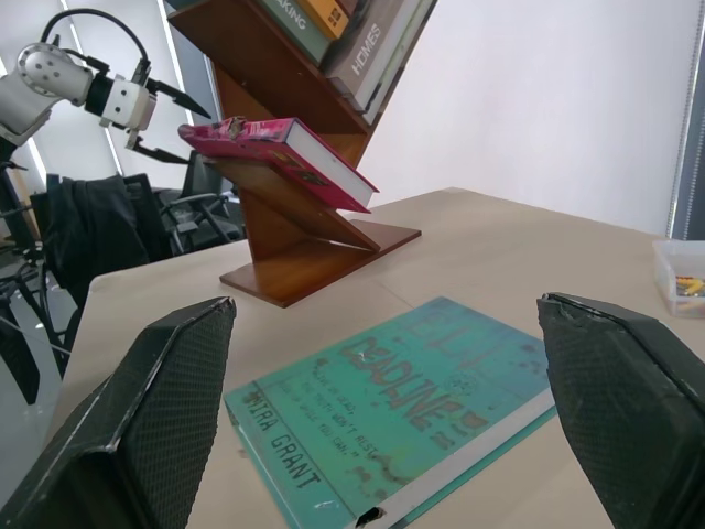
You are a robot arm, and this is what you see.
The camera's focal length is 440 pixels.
Question: As seen in the photo, which lies farther from the camera: the spot at x=329, y=342 or the spot at x=621, y=355? Tell me briefly.
Answer: The spot at x=329, y=342, by depth.

Question: Please tell me the depth of the spot at x=315, y=305 as seen from the camera. A rough figure will do. Tell me briefly.
Answer: Roughly 54 centimeters from the viewpoint.

Question: Estimate the camera's range to the spot at x=293, y=236. A rough figure will do. Tell me briefly.
Answer: Roughly 75 centimeters.

